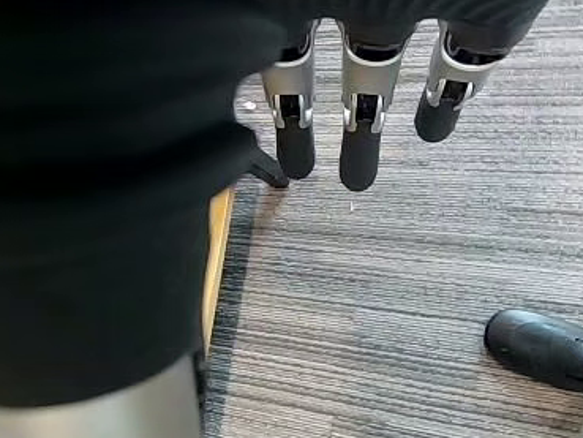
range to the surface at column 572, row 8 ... 53.7 centimetres
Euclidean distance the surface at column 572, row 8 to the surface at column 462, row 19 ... 59.0 centimetres
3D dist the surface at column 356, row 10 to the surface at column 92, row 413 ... 6.6 centimetres
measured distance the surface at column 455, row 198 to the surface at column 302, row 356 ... 26.9 centimetres
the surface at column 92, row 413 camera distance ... 6.0 centimetres
